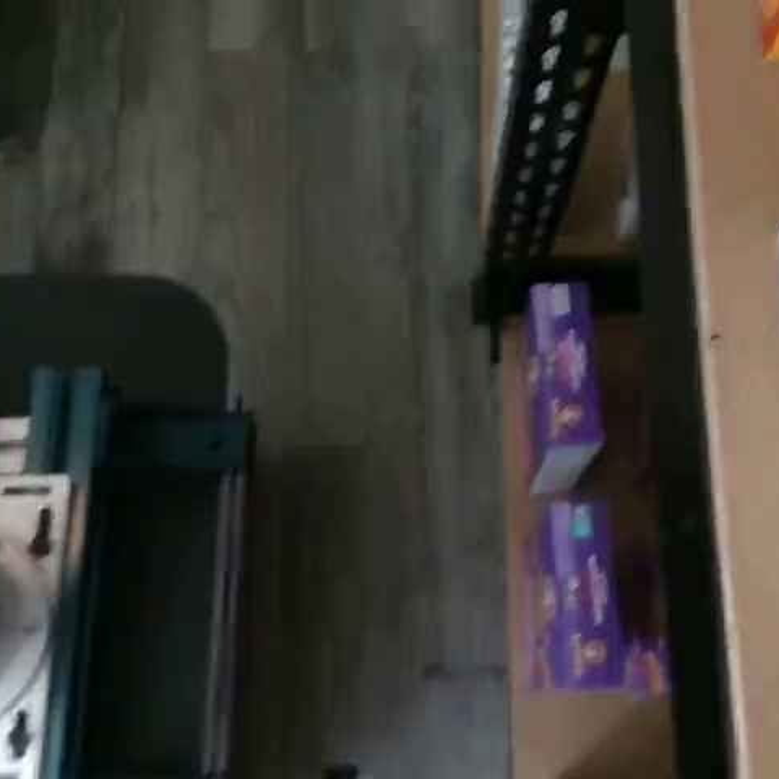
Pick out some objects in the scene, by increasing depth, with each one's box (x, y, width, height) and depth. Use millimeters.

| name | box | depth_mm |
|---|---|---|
| black metal shelf frame | [472, 0, 263, 779] | 641 |
| purple box | [524, 500, 101, 190] | 742 |
| purple box | [526, 282, 78, 213] | 796 |
| purple box | [625, 638, 45, 60] | 848 |

